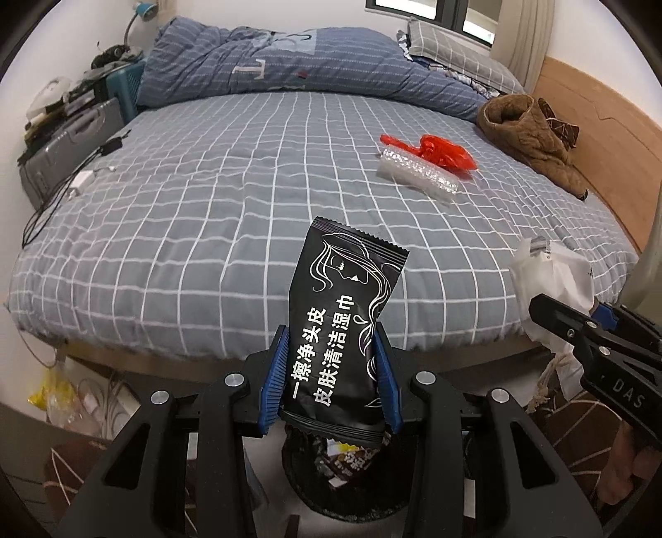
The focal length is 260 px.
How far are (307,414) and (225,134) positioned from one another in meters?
0.60

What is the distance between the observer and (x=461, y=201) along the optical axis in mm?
392

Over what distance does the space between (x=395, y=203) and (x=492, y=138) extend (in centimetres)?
70.4

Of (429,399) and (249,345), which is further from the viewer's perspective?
(249,345)

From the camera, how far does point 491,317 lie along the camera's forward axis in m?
0.27

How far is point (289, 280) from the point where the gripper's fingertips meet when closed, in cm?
13.5

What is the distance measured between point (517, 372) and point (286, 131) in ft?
3.52

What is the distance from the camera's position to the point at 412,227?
1.074 feet

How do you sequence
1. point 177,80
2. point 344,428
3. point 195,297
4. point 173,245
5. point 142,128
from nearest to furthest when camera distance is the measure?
point 344,428 < point 195,297 < point 173,245 < point 142,128 < point 177,80

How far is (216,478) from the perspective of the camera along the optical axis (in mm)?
39

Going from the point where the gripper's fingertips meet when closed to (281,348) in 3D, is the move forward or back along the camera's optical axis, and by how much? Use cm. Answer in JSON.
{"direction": "back", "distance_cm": 2.8}

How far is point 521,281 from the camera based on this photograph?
13.5 cm

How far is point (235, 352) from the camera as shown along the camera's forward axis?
9.93 inches

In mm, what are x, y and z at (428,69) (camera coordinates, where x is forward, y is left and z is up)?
(758, -421, 855)

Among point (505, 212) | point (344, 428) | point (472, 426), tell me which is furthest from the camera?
point (505, 212)

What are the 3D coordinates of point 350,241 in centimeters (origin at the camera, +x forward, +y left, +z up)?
(14.0, -1.2, 1.7)

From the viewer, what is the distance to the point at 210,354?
252mm

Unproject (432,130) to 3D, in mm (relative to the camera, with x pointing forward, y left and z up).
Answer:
(669, -328, 451)

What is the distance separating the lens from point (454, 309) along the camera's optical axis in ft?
0.87

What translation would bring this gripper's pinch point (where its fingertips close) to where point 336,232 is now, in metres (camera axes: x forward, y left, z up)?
(0.012, -0.005, 0.057)

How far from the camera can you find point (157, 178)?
0.36 metres

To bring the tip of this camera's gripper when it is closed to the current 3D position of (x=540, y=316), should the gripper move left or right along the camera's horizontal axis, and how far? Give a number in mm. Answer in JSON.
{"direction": "right", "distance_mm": 131}

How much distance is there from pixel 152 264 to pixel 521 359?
1121 millimetres

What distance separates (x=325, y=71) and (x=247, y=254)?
86.6 cm

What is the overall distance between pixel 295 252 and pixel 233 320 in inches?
3.88

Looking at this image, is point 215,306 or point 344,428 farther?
point 215,306
